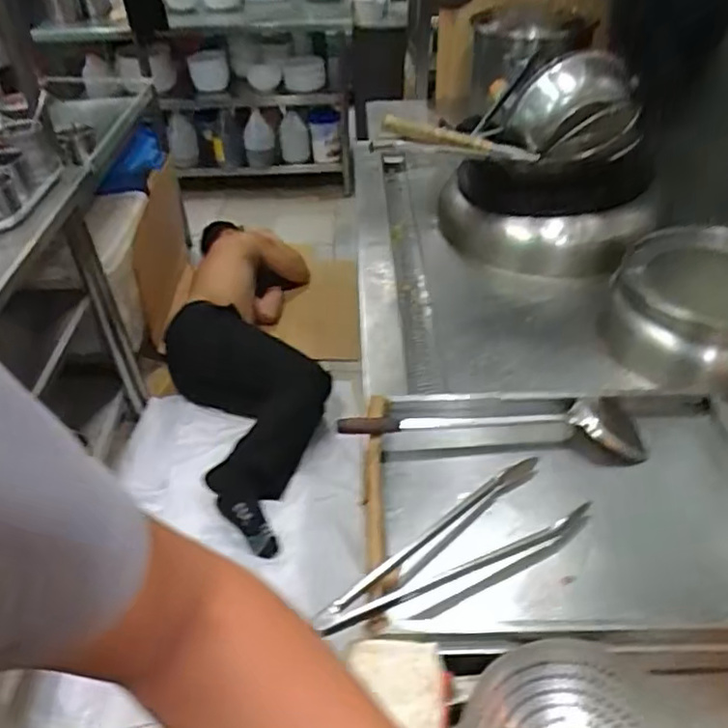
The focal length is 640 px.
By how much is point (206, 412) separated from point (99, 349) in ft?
1.220

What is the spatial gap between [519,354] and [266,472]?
3.039ft

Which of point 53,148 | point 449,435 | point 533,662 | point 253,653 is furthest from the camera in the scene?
point 53,148

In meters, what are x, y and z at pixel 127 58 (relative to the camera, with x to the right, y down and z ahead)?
(-0.786, -1.017, 2.114)

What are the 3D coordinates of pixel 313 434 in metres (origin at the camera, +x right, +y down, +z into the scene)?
(-0.164, 0.227, 2.055)

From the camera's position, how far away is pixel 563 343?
4.272 ft

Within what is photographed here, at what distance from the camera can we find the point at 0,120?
5.679ft

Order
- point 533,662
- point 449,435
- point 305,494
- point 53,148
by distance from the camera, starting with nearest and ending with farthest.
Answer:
point 533,662
point 449,435
point 53,148
point 305,494

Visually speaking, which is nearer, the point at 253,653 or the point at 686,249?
the point at 253,653

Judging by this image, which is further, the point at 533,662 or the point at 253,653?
the point at 533,662

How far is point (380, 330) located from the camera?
3.829ft

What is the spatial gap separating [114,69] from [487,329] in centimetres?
172.1

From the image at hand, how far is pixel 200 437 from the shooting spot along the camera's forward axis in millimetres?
1940

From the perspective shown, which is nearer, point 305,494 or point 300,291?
point 305,494

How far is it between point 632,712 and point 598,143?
1.077 m

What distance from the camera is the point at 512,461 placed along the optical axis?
90.9cm

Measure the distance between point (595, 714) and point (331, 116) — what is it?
8.036 ft

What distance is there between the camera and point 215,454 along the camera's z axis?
72.95 inches

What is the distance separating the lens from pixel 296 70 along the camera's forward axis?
2.597 m

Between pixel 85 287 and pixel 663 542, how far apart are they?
5.140 ft

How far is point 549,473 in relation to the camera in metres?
0.906

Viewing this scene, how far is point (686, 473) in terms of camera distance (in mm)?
912

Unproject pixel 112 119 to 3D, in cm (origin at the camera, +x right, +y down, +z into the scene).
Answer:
(-78.2, -76.1, 197.4)
